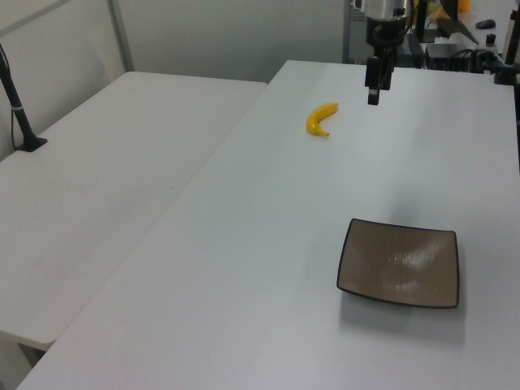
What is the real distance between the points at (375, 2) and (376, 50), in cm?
9.3
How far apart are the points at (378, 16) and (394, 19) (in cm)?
3.6
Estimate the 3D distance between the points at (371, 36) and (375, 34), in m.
0.010
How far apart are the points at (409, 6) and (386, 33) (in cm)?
6.3
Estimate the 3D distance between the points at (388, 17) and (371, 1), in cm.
4.5
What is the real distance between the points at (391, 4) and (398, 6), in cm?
1.5
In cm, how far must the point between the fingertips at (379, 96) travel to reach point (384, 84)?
4.6
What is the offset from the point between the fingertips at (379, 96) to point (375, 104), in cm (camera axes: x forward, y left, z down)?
-4.0, 1.6, 2.5
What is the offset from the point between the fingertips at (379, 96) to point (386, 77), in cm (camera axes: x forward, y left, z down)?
1.7, -2.0, -4.5
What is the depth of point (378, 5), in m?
0.939
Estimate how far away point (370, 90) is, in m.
1.016
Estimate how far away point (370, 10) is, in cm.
95.8
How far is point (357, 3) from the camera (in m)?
1.019
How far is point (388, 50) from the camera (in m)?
1.014
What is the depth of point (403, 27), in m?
0.973
